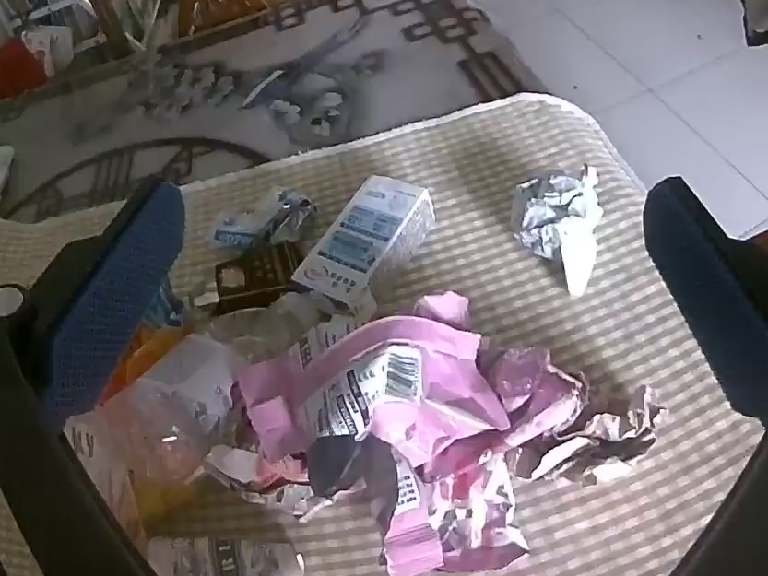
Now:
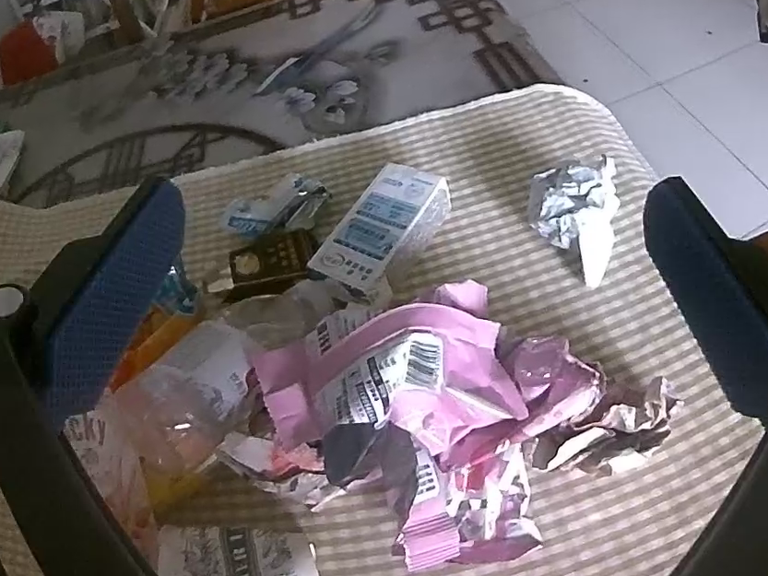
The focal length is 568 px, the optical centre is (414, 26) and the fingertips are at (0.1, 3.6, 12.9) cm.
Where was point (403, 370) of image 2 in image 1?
[383, 383]
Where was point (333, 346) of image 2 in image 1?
[314, 359]
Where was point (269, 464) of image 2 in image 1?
[255, 475]
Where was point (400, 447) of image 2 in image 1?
[383, 458]
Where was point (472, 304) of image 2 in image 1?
[453, 316]
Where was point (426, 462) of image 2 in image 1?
[406, 473]
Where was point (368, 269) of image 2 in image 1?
[352, 281]
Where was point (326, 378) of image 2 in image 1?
[309, 391]
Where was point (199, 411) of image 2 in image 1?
[185, 424]
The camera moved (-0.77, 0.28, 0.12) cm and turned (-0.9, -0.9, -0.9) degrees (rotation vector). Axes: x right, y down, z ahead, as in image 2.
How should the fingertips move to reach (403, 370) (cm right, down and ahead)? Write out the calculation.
In image 1: (383, 383)
Lens distortion: too large to triangulate
Estimated depth ~ 20.6 cm
Right of the camera ~ -0.4 cm
Down from the camera ~ 14.4 cm
Offset = (right, down, depth) - fingertips = (-0.4, 14.4, 20.6) - (0.1, 3.6, 12.9) = (-0.5, 10.8, 7.7) cm
Between the fingers? no
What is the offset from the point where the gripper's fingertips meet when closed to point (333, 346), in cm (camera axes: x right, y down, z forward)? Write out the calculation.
In image 1: (314, 359)
Lens distortion: too large to triangulate
Estimated depth ~ 23.3 cm
Right of the camera ~ -3.8 cm
Down from the camera ~ 14.9 cm
Offset = (right, down, depth) - fingertips = (-3.8, 14.9, 23.3) - (0.1, 3.6, 12.9) = (-3.9, 11.3, 10.4) cm
Between the fingers? no
